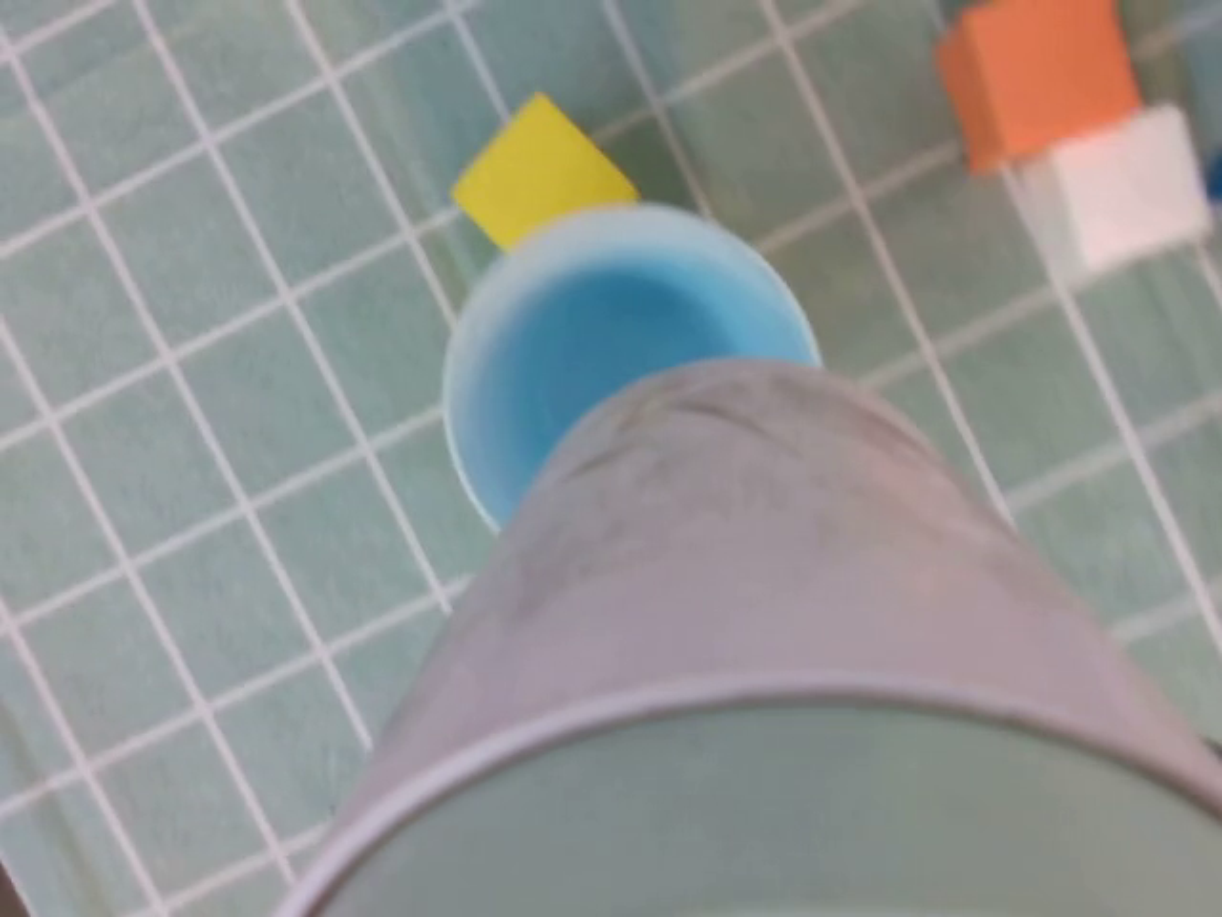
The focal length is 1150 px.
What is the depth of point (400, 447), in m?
0.354
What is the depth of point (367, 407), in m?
0.353
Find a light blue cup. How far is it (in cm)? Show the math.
Location: (592, 362)
Edges: (446, 418), (760, 256)
Apparent size = sqrt((760 - 446)^2 + (418 - 256)^2) = 353 px
Physical size: about 7.5 cm
Depth = focal length * physical size / apparent size = 1150 * 7.5 / 353 = 24.4 cm
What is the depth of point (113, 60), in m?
0.349
